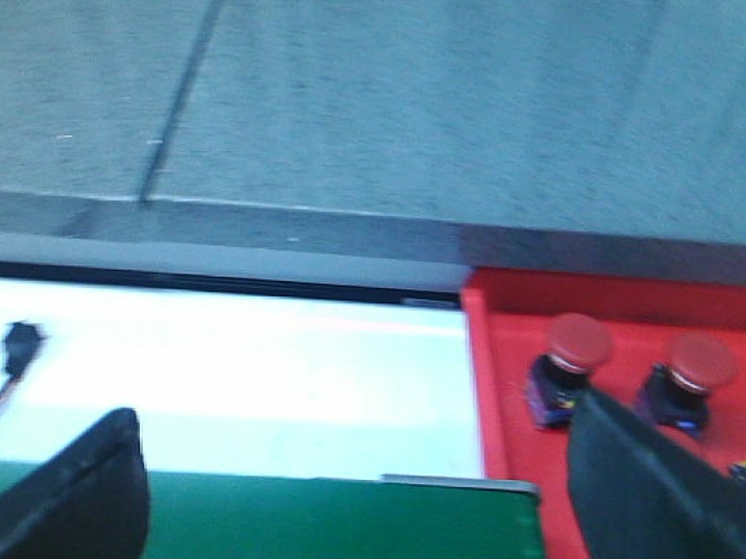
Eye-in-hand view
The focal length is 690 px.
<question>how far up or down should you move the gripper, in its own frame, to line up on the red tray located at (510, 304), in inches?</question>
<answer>Shift 5.2 inches down.</answer>
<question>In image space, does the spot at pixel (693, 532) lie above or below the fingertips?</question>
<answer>The spot at pixel (693, 532) appears below the fingertips in the photo.</answer>
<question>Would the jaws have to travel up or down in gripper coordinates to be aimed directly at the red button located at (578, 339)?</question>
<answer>It's down.</answer>
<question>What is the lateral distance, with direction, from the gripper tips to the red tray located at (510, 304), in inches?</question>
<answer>From here, 4.3 inches to the right.</answer>
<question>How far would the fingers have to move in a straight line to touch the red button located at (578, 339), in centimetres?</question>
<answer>31.0 centimetres from the fingertips.</answer>
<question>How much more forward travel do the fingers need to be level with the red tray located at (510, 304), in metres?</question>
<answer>About 0.361 metres.</answer>
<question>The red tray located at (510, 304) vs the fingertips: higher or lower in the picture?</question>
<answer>In the picture, the red tray located at (510, 304) appears higher than the fingertips.</answer>
